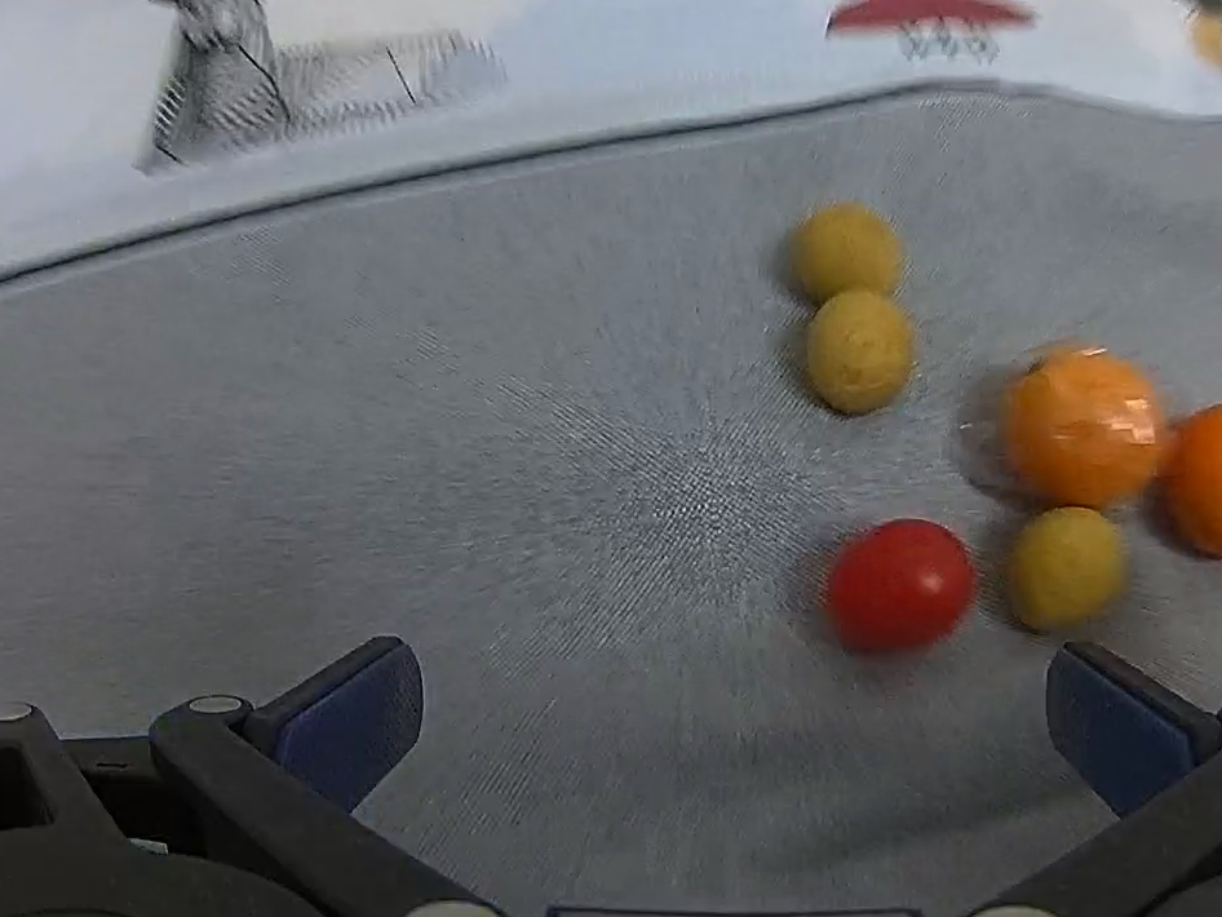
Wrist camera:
A gripper closing on the red tomato at column 900, row 581 needs an opening of about 1.2 in.
The grey cloth at column 507, row 419 and the red tomato at column 900, row 581 sit about 3.9 in from each other.
Ranking the grey cloth at column 507, row 419 and the red tomato at column 900, row 581 by depth, the farther comes out as the grey cloth.
